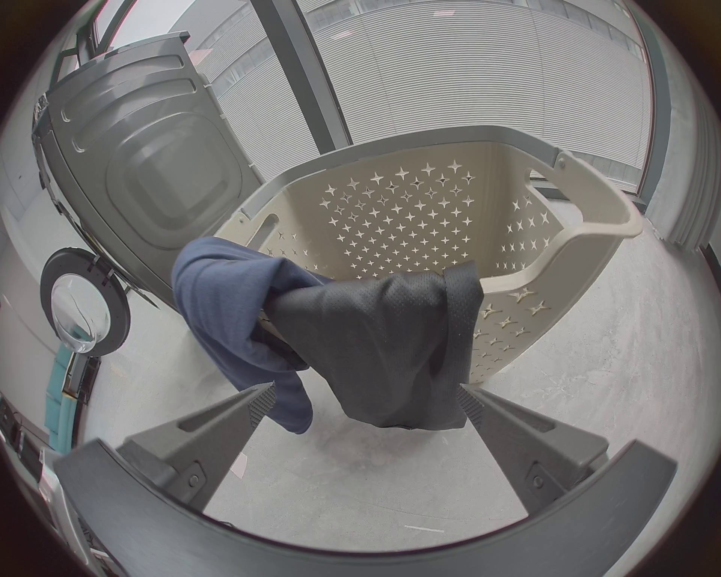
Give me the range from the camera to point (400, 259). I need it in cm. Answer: 40.8
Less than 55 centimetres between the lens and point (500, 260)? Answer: yes
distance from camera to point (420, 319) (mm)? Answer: 99
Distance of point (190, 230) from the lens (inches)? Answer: 11.9
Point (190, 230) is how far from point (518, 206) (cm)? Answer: 55.9
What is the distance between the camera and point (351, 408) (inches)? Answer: 8.1
